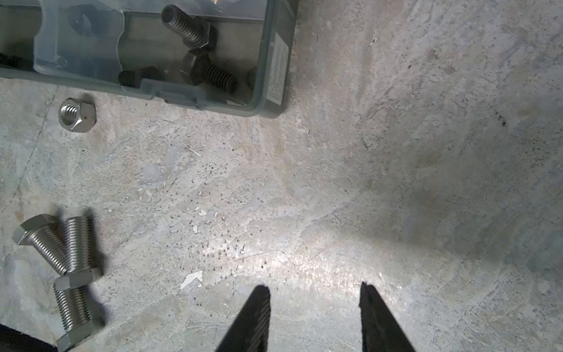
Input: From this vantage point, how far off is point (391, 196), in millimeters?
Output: 159 mm.
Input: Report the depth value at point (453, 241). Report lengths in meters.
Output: 0.148 m.
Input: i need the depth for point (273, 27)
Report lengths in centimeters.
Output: 13.1 cm.
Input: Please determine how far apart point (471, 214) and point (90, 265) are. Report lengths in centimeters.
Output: 28.0 cm.
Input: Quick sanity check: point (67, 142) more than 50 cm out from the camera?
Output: No.
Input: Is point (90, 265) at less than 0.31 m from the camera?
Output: Yes.
